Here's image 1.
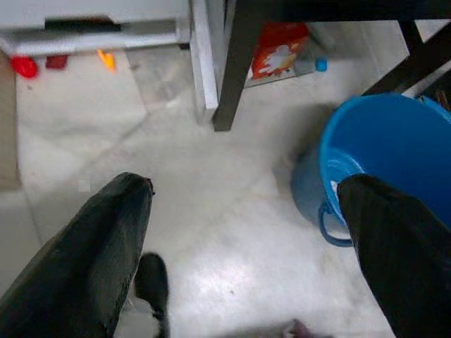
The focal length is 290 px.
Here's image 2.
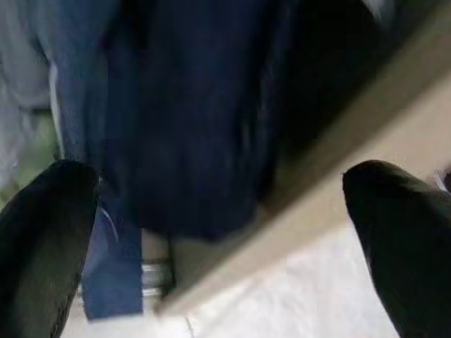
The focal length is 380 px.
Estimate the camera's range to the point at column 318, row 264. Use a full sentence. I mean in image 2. The estimated depth of the point at column 318, row 264 from the camera is 779 mm.
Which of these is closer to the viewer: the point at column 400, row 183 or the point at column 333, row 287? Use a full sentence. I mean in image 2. From the camera's viewpoint, the closer of the point at column 400, row 183 and the point at column 333, row 287 is the point at column 400, row 183.
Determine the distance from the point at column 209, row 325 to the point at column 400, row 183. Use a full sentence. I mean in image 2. The distance from the point at column 209, row 325 to the point at column 400, row 183 is 656 mm.
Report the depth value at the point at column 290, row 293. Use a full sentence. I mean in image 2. The photo places the point at column 290, row 293 at a depth of 748 mm.
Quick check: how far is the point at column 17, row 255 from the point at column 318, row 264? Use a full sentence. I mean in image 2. The actual distance between the point at column 17, row 255 and the point at column 318, row 264 is close to 773 mm.
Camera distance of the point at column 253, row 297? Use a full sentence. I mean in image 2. The distance from the camera to the point at column 253, row 297 is 717 mm.
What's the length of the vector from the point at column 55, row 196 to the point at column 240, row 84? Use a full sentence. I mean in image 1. The 3D distance between the point at column 55, row 196 and the point at column 240, row 84 comes to 471 mm.
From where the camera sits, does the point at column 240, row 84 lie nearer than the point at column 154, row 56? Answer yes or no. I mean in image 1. Yes
